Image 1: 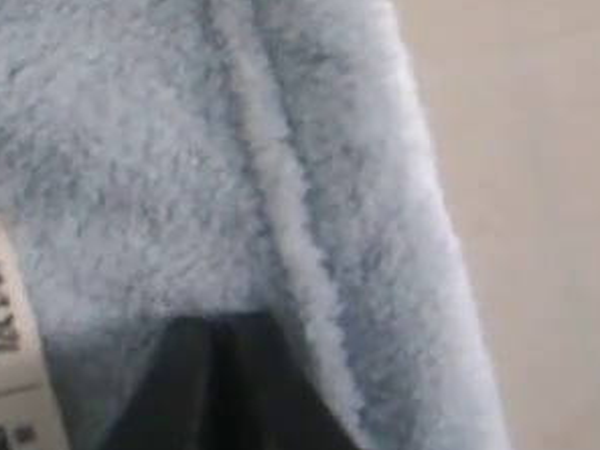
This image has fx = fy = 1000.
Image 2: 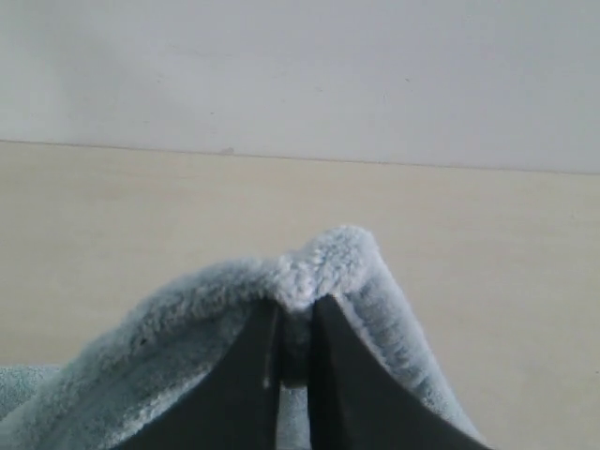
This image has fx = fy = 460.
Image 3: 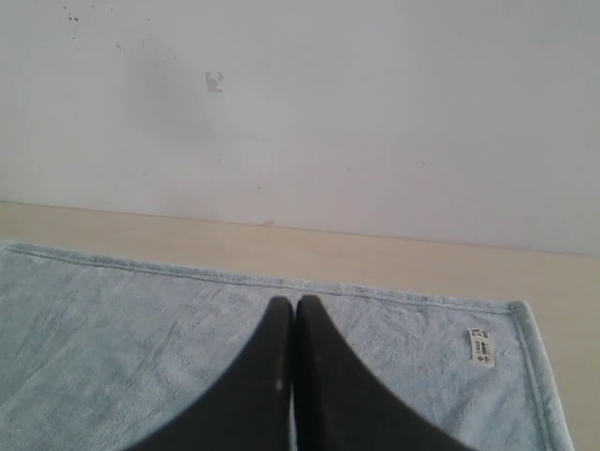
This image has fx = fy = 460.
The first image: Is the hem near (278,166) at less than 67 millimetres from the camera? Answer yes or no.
No
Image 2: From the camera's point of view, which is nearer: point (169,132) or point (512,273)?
Point (512,273)
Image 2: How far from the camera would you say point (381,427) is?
About 64 millimetres
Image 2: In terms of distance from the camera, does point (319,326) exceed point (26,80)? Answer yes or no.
No
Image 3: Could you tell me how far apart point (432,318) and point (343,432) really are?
About 506 millimetres
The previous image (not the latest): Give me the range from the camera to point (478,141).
About 580 millimetres
